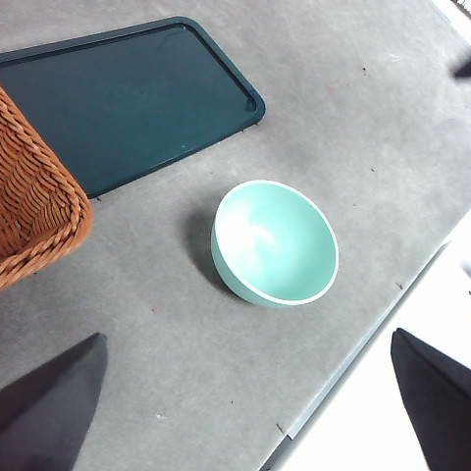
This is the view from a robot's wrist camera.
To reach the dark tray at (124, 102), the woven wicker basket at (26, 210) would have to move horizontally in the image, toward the right.
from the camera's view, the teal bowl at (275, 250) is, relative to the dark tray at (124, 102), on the right.
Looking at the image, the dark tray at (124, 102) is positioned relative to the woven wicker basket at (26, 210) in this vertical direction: up.
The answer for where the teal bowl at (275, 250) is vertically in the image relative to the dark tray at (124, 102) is down.
